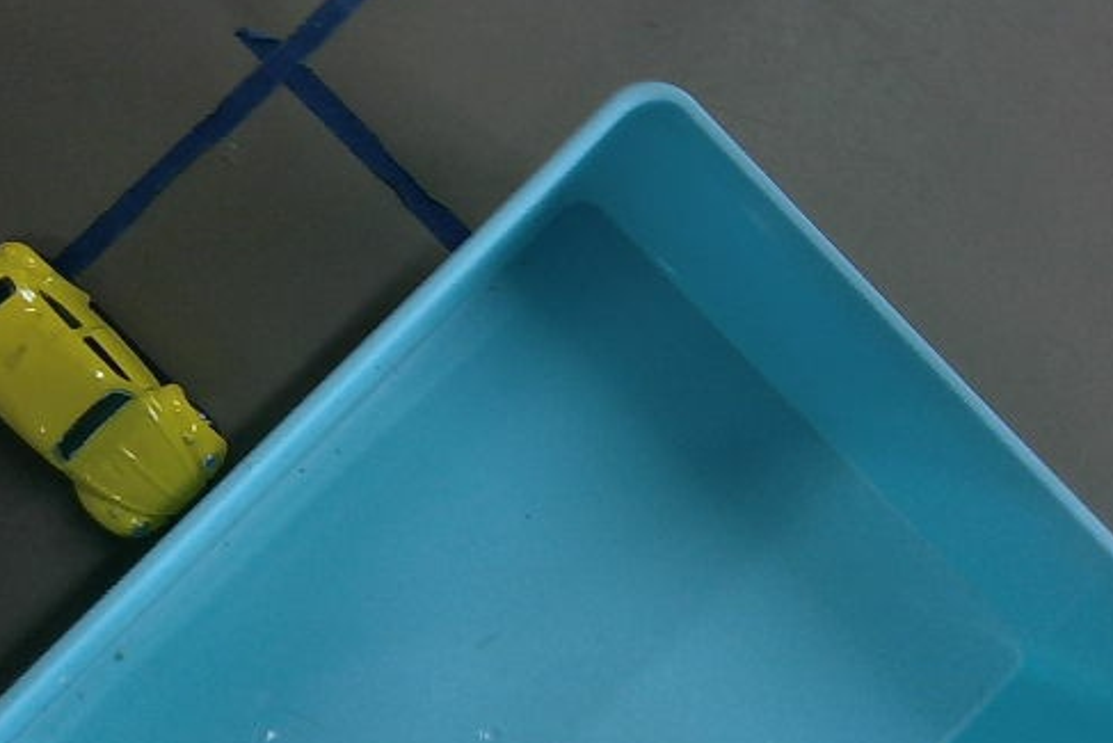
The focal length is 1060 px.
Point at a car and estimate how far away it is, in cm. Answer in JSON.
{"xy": [19, 332], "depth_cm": 31.6}
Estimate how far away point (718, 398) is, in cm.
35.3
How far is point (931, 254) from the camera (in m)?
0.36
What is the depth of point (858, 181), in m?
0.36
